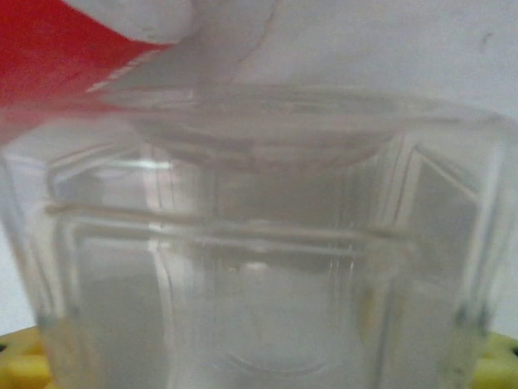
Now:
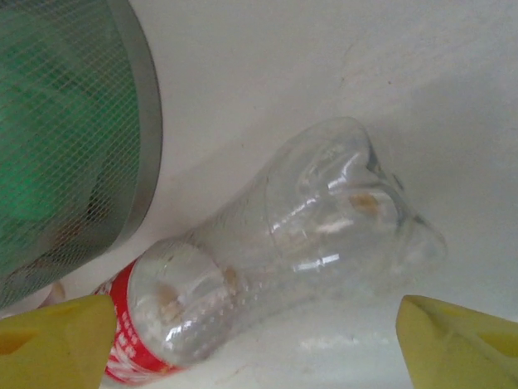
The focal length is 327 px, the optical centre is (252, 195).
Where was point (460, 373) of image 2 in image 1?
on the gripper
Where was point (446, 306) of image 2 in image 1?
on the gripper
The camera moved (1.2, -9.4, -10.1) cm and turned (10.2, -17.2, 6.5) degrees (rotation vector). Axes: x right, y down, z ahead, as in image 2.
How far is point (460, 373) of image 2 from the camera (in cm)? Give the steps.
Same point in image 1: it moves with the camera, so can't triangulate
Estimated depth ≈ 6.7 cm
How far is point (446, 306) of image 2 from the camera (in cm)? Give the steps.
Same point in image 1: it moves with the camera, so can't triangulate
Estimated depth ≈ 8.2 cm
